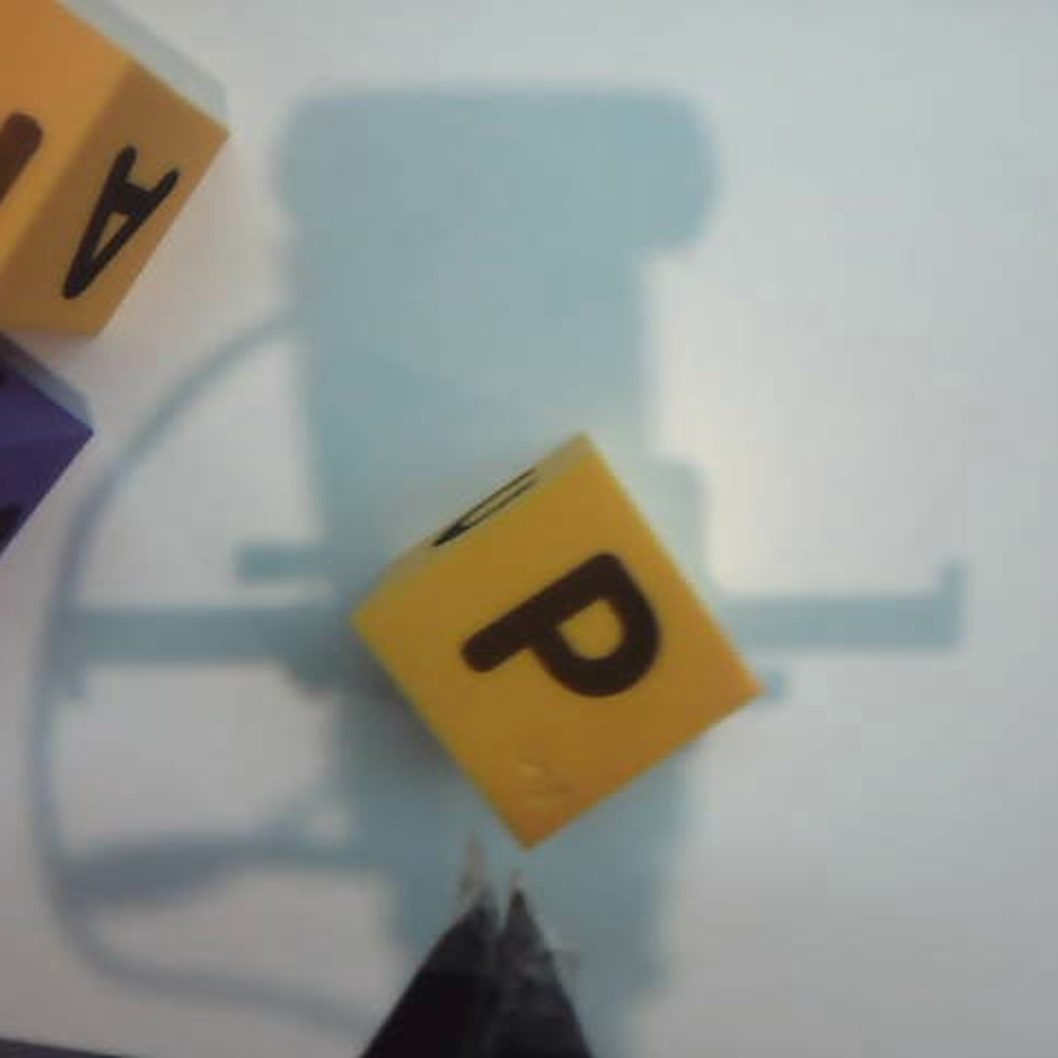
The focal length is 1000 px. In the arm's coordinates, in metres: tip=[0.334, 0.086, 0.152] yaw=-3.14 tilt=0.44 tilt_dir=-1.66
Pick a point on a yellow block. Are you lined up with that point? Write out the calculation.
Yellow block: pixel (543, 629)
Going straight down, the gripper lands at: (526, 697)
Gap right in the picture ≈ 0.002 m
Gap up in the picture ≈ 0.011 m
Picture right, in the arm's axes = (cos(yaw), sin(yaw)) = (cos(-3.14), sin(-3.14)) = (-1.000, -0.002)
Picture up, in the arm's axes = (-sin(yaw), cos(yaw)) = (0.002, -1.000)
Move = gap right × picture right + gap up × picture up = 0.002 × (-1.000, -0.002) + 0.011 × (0.002, -1.000) = (-0.002, -0.011) m
Goal = tip + move = (0.334, 0.086) + (-0.002, -0.011) = (0.332, 0.075) m
Length of the move = √((-0.002)² + (-0.011)²) = 0.011 m
Lined up (within 0.02 m)? 0.011 < 0.02, so yes
